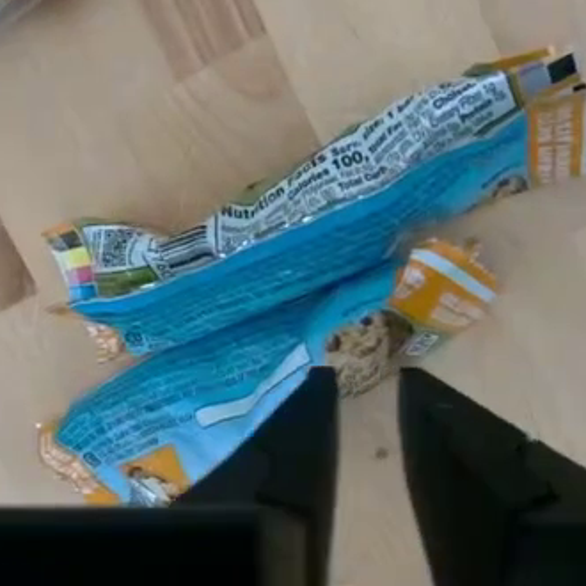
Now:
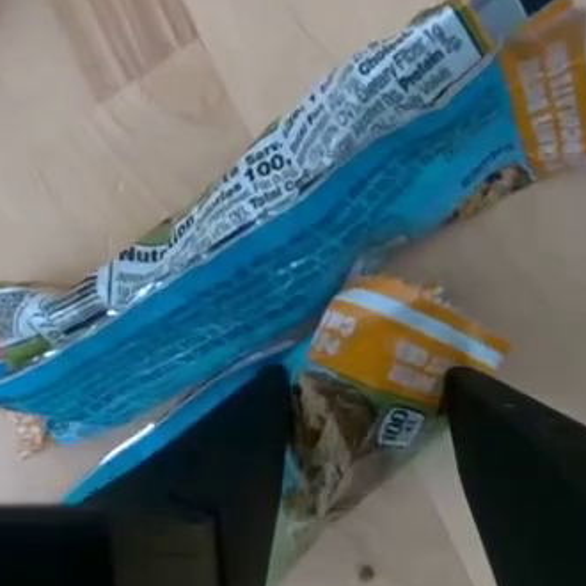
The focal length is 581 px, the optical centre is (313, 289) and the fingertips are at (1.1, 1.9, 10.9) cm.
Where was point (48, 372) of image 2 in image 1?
[154, 295]
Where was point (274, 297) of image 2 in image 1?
[341, 254]
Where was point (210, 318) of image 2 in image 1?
[290, 266]
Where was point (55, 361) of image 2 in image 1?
[164, 288]
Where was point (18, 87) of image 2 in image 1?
[106, 62]
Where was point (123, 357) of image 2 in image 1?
[214, 289]
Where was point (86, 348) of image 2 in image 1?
[190, 280]
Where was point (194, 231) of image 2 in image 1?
[286, 200]
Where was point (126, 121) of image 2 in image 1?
[201, 97]
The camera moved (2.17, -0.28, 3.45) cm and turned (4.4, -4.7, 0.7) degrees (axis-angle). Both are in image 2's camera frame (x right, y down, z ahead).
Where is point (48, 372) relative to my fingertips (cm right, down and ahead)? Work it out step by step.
In image 1: (154, 295)
Lens distortion: small
Corrected for the turn = (154, 295) rotated by (-4.4, 4.7, -0.7) degrees = (204, 341)
Disparity in x = 204 − 48 = 156 px
Pixels from centre = 204 − 313 = -109 px
Depth = (focal length × move right − pixels from centre × move ahead) / disparity = (581 × 2.17 − (-109) × 3.45) / 156 = (1260.77 − (-376.05)) / 156 = 1636.82 / 156 = 10.5 cm
Right of the camera = (x − centre x) × depth / focal length = (48 − 313) × 10.5 / 581 = -4.8 cm
Down from the camera = (y − centre y) × depth / focal length = (372 − 289) × 10.5 / 581 = 1.5 cm
Offset = (right, down, depth) − fingertips = (-4.8, 1.5, 10.5) − (1.1, 1.9, 10.9) = (-5.9, -0.4, -0.4) cm
Between the fingers? no
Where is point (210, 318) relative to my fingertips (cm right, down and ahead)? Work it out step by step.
In image 1: (290, 266)
Lens distortion: small
Corrected for the turn = (290, 266) rotated by (-4.4, 4.7, -0.7) degrees = (338, 311)
Disparity in x = 338 − 210 = 128 px
Pixels from centre = 338 − 313 = 25 px
Depth = (focal length × move right − pixels from centre × move ahead) / disparity = (581 × 2.17 − 25 × 3.45) / 128 = (1260.77 − 86.25) / 128 = 1174.52 / 128 = 9.2 cm
Right of the camera = (x − centre x) × depth / focal length = (210 − 313) × 9.2 / 581 = -1.6 cm
Down from the camera = (y − centre y) × depth / focal length = (318 − 289) × 9.2 / 581 = 0.5 cm
Offset = (right, down, depth) − fingertips = (-1.6, 0.5, 9.2) − (1.1, 1.9, 10.9) = (-2.7, -1.4, -1.7) cm
Between the fingers? no
